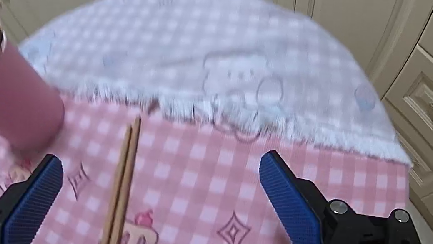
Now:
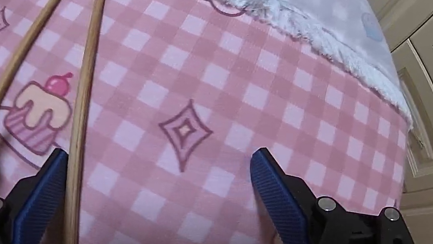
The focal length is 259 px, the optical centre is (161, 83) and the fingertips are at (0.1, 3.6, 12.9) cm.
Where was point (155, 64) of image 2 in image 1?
[206, 193]
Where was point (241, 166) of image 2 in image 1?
out of view
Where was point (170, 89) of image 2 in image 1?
[219, 208]
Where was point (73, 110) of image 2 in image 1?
[159, 234]
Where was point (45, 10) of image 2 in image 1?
[120, 167]
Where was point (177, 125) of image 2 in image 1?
[228, 230]
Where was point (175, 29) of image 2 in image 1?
[214, 163]
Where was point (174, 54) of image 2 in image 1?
[217, 182]
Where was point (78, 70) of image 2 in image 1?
[155, 207]
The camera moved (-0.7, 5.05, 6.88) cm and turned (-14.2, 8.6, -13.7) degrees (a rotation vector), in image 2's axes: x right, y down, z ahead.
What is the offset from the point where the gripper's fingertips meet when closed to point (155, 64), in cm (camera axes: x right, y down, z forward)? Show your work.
Match in image 1: (206, 193)
Lens distortion: too large to triangulate
Depth by eye ≈ 13.7 cm
Right of the camera = (x − centre x) × depth / focal length = (155 − 161) × 13.7 / 259 = -0.3 cm
Down from the camera = (y − centre y) × depth / focal length = (64 − 83) × 13.7 / 259 = -1.0 cm
From the fingertips = (right, down, depth) − fingertips = (-0.3, -1.0, 13.7) − (0.1, 3.6, 12.9) = (-0.4, -4.6, 0.8) cm
Would the fingertips close on that exact spot? no
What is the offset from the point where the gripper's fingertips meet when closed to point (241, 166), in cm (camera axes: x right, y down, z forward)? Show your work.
Match in image 1: out of view, so can't triangulate
Depth by eye ≈ 11.6 cm
Right of the camera ≈ 3.8 cm
Down from the camera ≈ 4.0 cm
From the fingertips = (right, down, depth) − fingertips = (3.8, 4.0, 11.6) − (0.1, 3.6, 12.9) = (3.7, 0.4, -1.3) cm
Would the fingertips close on that exact spot? maybe
